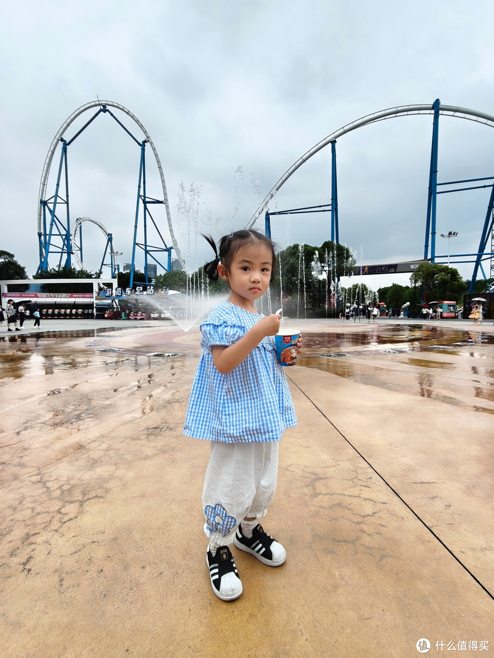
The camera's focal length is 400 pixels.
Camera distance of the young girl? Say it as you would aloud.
one hundred six centimetres
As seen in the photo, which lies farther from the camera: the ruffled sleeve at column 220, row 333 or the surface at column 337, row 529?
the surface at column 337, row 529
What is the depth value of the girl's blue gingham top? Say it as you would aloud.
one hundred nine centimetres
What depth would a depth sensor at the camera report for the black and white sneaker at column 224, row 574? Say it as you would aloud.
one hundred three centimetres
